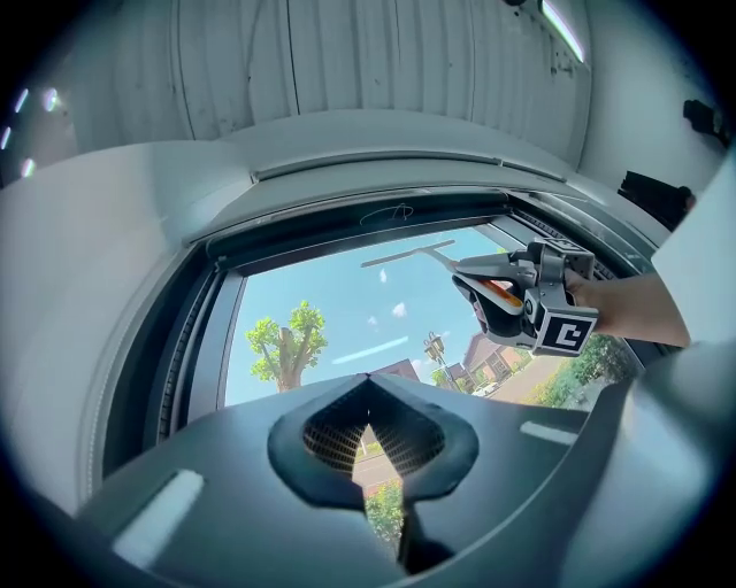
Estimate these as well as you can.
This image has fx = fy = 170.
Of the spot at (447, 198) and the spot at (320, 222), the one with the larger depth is the spot at (447, 198).
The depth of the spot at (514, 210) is 38.7 centimeters.
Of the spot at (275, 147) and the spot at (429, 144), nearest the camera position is the spot at (275, 147).
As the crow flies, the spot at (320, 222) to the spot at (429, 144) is 106.5 centimeters.
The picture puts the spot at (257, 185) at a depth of 59.8 centimeters.
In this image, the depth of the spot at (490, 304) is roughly 19.4 centimeters.
